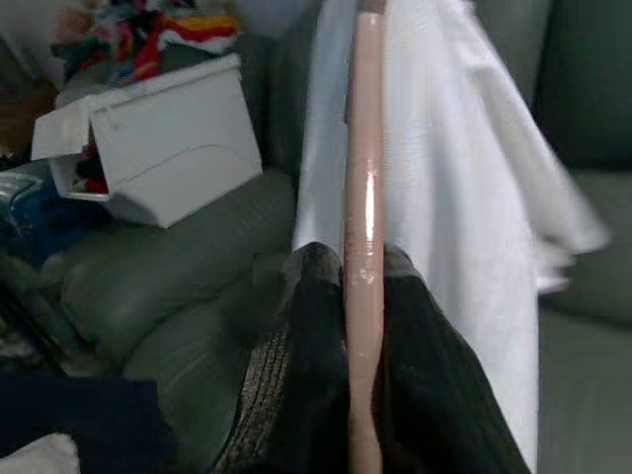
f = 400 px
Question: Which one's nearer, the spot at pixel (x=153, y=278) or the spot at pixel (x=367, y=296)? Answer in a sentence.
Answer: Weighing the spot at pixel (x=153, y=278) against the spot at pixel (x=367, y=296) for camera distance, the nearer is the spot at pixel (x=367, y=296).

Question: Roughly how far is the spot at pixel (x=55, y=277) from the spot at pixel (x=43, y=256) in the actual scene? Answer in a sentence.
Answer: The distance of the spot at pixel (x=55, y=277) from the spot at pixel (x=43, y=256) is about 89 mm.

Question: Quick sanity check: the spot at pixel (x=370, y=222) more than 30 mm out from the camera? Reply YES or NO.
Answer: YES

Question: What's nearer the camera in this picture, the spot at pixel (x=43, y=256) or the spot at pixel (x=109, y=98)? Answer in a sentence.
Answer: Looking at the spot at pixel (x=43, y=256) and the spot at pixel (x=109, y=98), what sits nearer the lens is the spot at pixel (x=109, y=98).

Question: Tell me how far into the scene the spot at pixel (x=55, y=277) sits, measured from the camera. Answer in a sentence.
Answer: The distance between the lens and the spot at pixel (x=55, y=277) is 897 mm.

